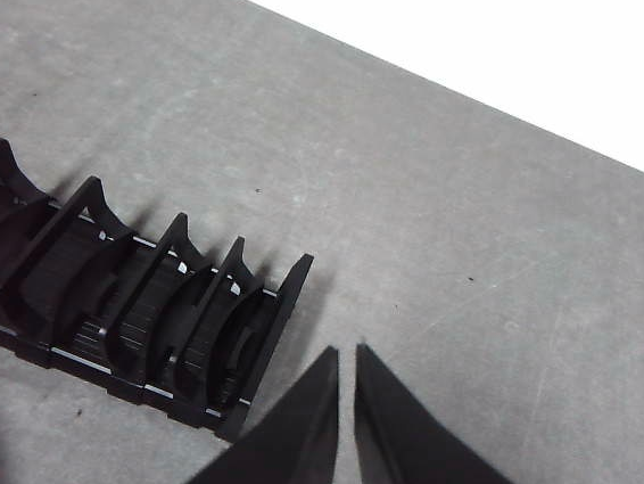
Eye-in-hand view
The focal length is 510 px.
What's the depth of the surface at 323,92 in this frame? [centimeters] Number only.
61
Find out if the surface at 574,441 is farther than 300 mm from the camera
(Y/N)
Y
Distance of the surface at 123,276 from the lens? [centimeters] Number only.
40
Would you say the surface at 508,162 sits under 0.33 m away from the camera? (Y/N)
N
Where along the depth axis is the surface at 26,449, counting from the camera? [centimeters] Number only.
33
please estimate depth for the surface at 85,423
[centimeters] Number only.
35
